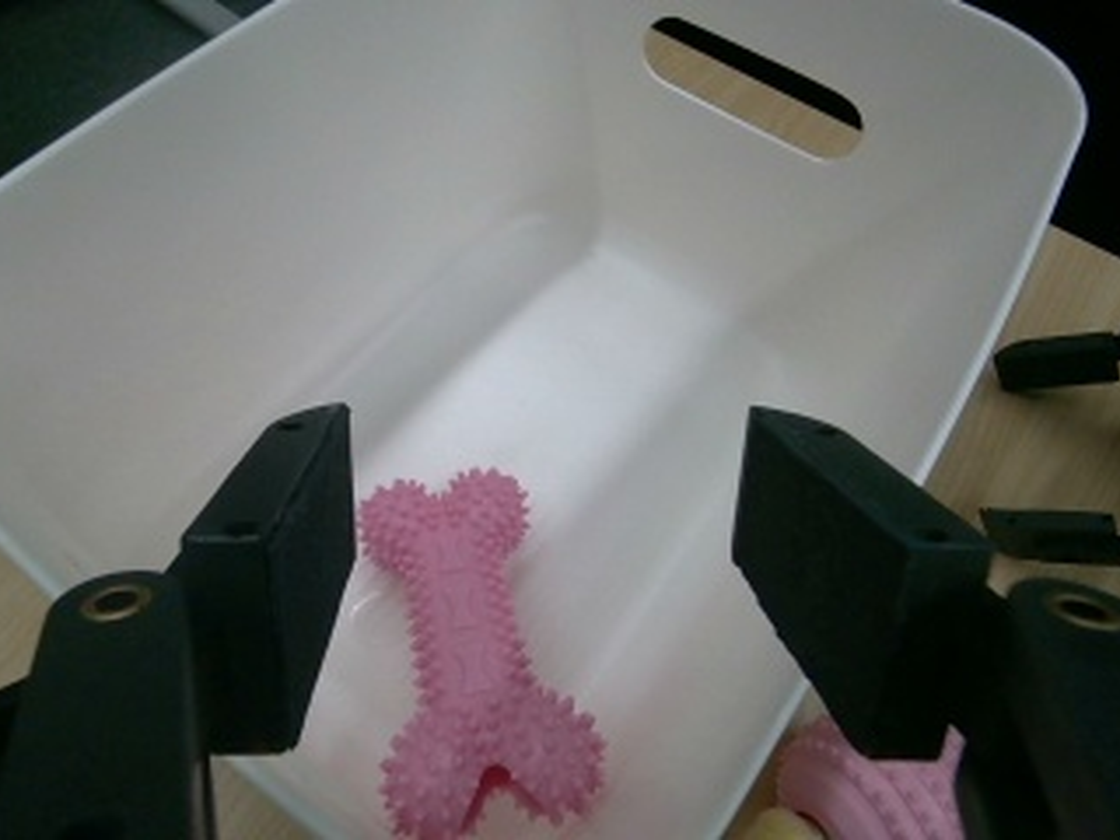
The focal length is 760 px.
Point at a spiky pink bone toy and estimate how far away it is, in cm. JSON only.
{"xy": [495, 736], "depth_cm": 19.7}
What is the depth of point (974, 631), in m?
0.07
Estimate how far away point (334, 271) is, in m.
0.27
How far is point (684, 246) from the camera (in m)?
0.32
